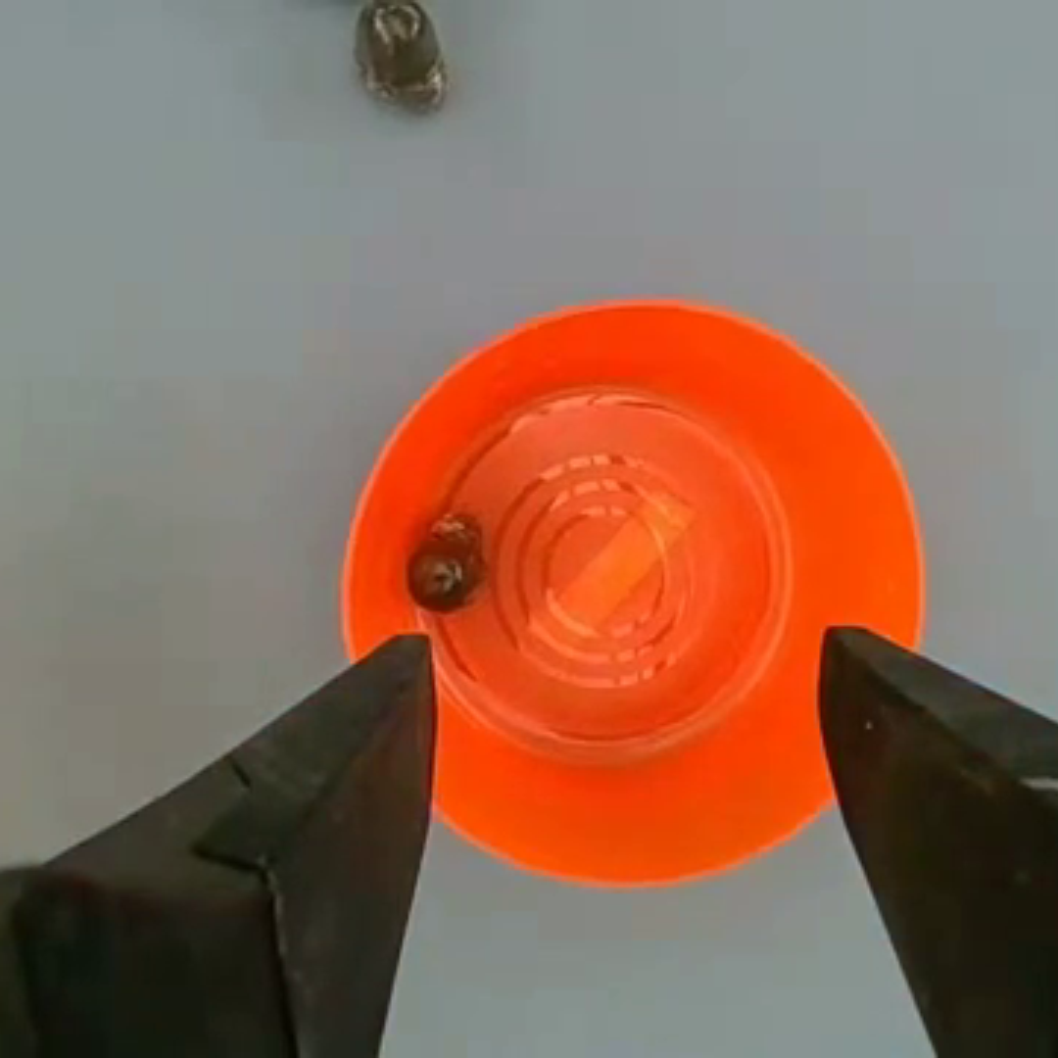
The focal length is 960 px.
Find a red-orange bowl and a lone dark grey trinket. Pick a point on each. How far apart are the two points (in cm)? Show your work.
Red-orange bowl: at (624, 589), depth ≈ 23.2 cm
Lone dark grey trinket: at (398, 48), depth ≈ 20.6 cm
Gap in the image plane ≈ 12.9 cm
Depth gap = 23.2 − 20.6 = 2.6 cm
Straight-line distance = √(gap in the image plane² + depth gap²) = √(12.9² + 2.6²) = 13.2 cm
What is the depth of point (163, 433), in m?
0.221
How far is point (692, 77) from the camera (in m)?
0.228
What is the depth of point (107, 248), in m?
0.217
